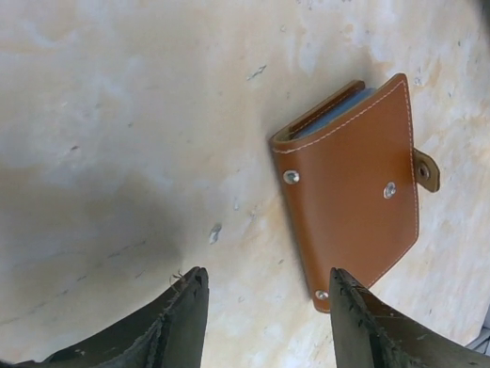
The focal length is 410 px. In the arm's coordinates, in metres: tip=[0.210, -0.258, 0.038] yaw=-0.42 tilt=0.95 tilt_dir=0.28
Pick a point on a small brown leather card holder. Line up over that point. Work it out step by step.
Small brown leather card holder: pixel (351, 165)
Spot straight below the gripper: (218, 257)
Offset right in the image ~ 0.060 m
Offset up in the image ~ 0.033 m
Image right, in the arm's axes = (cos(yaw), sin(yaw)) = (cos(-0.42), sin(-0.42)) = (0.913, -0.408)
Image up, in the arm's axes = (-sin(yaw), cos(yaw)) = (0.408, 0.913)
Move = offset right * image right + offset up * image up = 0.060 * (0.913, -0.408) + 0.033 * (0.408, 0.913) = (0.068, 0.006) m
Target = tip + move = (0.210, -0.258) + (0.068, 0.006) = (0.278, -0.252) m
Length of the move = sqrt(0.068**2 + 0.006**2) = 0.068 m
Lined up to begin with (within 0.02 m)? 0.068 >= 0.02, so no
